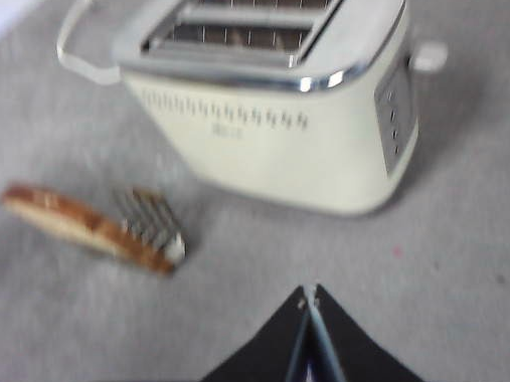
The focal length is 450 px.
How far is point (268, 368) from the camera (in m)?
0.08
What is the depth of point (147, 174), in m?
0.57
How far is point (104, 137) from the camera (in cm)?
63.7
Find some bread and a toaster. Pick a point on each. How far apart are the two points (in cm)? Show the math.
Bread: pixel (63, 216), depth ≈ 35.9 cm
Toaster: pixel (272, 75), depth ≈ 32.4 cm
Gap in the image plane ≈ 19.5 cm
Depth gap = 35.9 − 32.4 = 3.5 cm
Total distance = √(gap in the image plane² + depth gap²) = √(19.5² + 3.5²) = 19.8 cm
